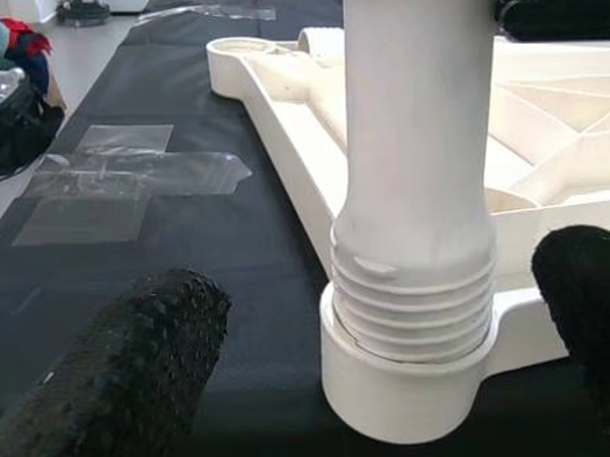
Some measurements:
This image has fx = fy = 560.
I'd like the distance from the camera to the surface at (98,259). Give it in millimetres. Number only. 311
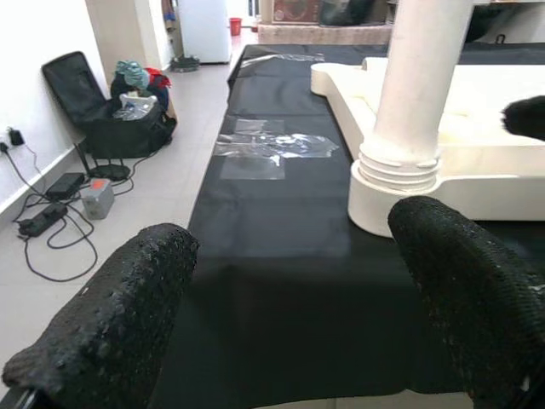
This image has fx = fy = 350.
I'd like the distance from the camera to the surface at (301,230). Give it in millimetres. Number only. 261
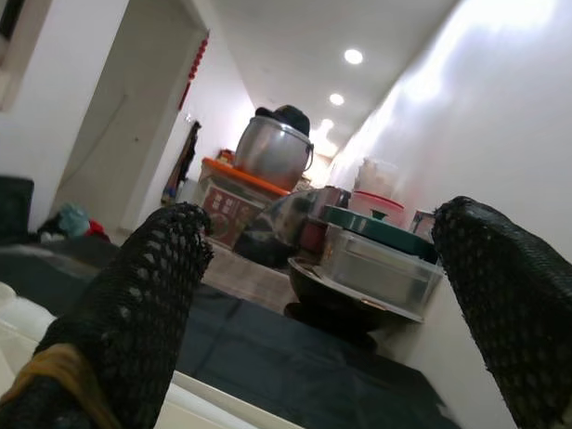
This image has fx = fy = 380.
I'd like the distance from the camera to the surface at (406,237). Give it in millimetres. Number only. 930
